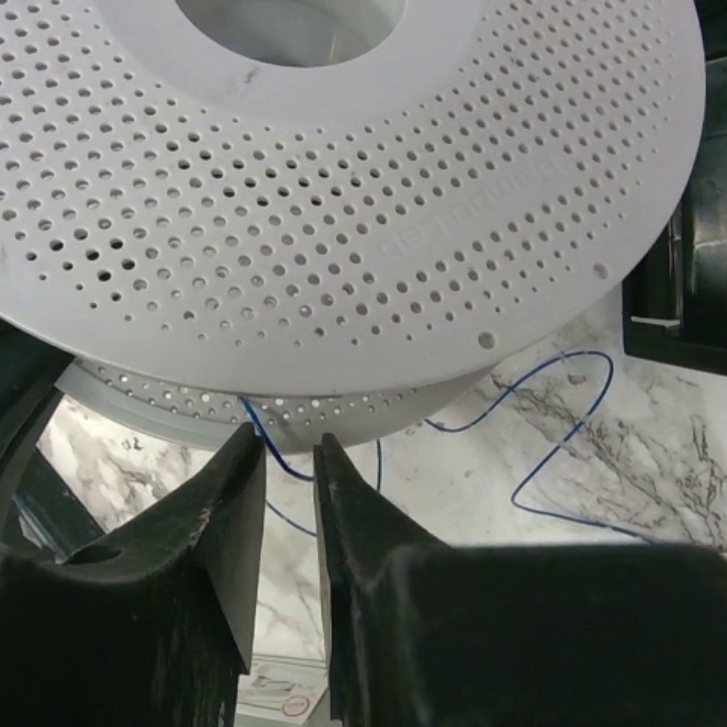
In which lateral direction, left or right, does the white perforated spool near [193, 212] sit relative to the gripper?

Left

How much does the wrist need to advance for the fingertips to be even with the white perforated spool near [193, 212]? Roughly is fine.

1 cm

